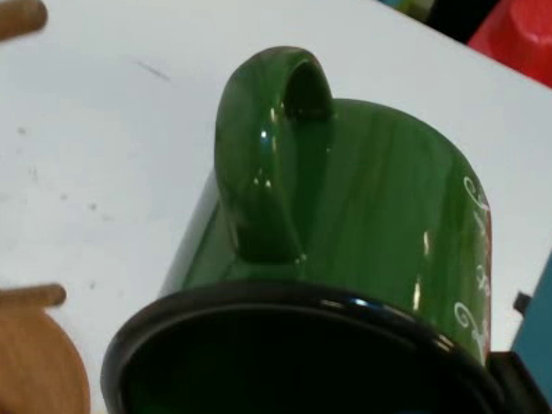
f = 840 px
1. Are the camera and the mug seen at <342, 227> more than 22 cm apart? Return a boolean.
False
2. What is the distance between the spot at <476, 97> and the spot at <405, 275>, measured point to point? Roughly is fine. Use a full sentence.
The distance of the spot at <476, 97> from the spot at <405, 275> is about 51 cm.
3. In this image, which is closer: the spot at <369, 284> or the spot at <551, 182>? Use a full sentence.
In the depth comparison of the spot at <369, 284> and the spot at <551, 182>, the closer one is the spot at <369, 284>.
